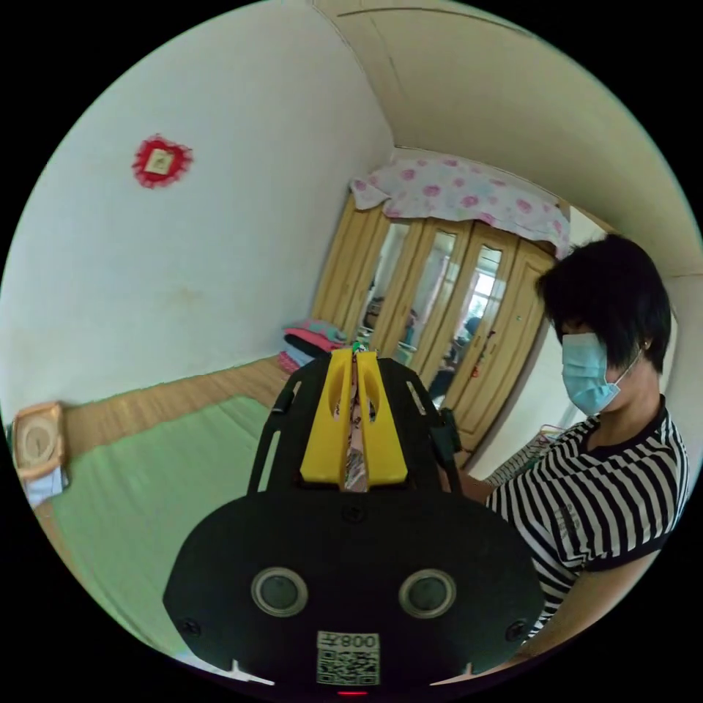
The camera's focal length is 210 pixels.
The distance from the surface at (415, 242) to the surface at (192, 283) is 6.9 ft.
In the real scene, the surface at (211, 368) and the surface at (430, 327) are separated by 6.8 ft, point to point.
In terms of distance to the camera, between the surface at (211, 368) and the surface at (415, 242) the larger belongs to the surface at (415, 242).
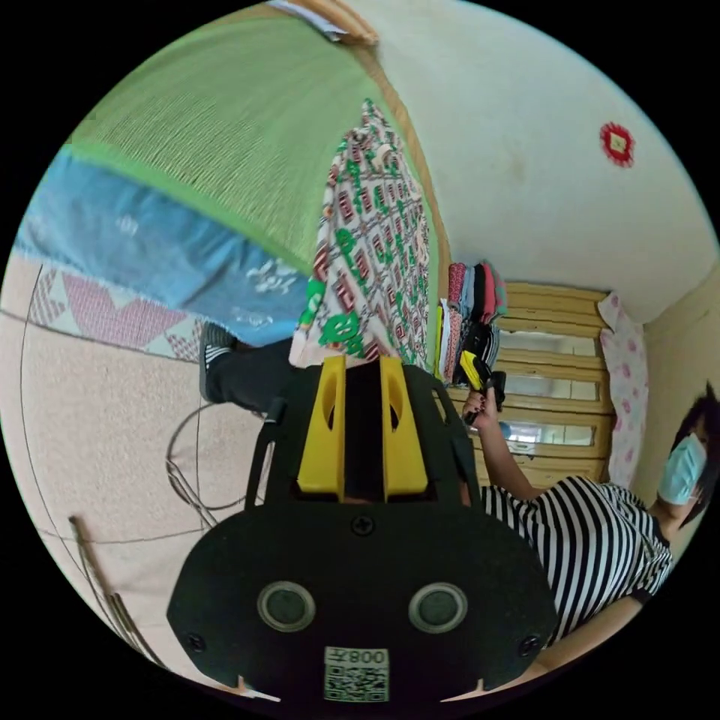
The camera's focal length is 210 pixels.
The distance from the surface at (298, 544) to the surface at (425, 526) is 0.1 ft.
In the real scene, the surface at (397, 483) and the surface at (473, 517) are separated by 0.1 ft, point to point.
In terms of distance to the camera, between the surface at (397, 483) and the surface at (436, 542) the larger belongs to the surface at (397, 483).
